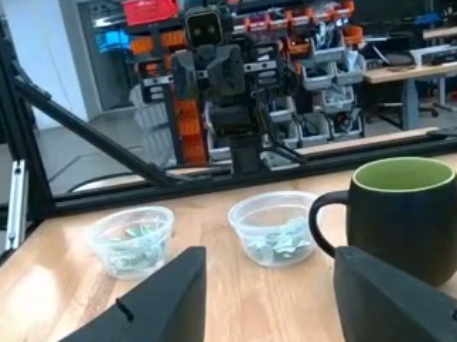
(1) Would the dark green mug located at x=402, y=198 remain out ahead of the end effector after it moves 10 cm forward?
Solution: Yes
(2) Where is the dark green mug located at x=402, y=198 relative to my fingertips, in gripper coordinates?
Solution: Right 12.9 cm, down 8.0 cm, forward 23.9 cm
